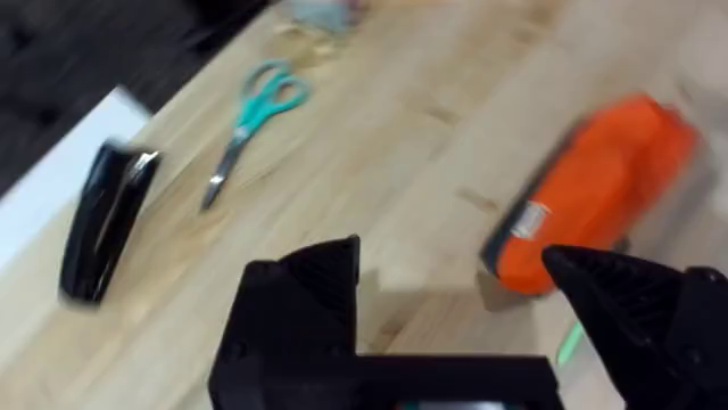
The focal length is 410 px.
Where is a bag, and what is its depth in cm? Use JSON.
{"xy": [597, 187], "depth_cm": 37.3}
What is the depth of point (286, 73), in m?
0.51
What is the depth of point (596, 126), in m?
0.43
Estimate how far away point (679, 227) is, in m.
0.42
